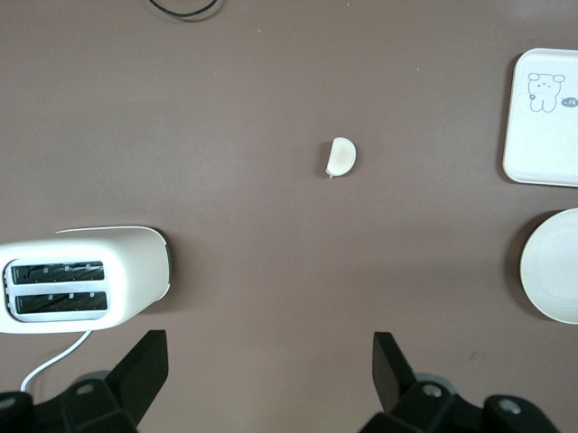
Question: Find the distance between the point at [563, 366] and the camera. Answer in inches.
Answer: 24.5 inches

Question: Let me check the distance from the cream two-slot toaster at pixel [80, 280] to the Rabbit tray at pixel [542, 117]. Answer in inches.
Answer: 30.5 inches

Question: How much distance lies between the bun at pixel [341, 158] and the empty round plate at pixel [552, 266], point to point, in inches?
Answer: 16.4 inches

